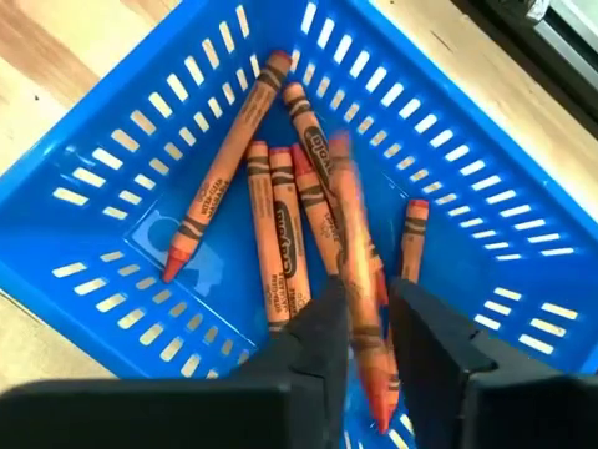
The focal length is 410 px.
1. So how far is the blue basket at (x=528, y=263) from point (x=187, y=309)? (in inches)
5.0
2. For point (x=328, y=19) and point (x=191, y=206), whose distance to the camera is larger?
point (x=191, y=206)
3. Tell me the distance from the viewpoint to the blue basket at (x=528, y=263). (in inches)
5.7
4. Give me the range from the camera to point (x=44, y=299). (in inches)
3.9
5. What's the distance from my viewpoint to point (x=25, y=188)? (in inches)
4.0
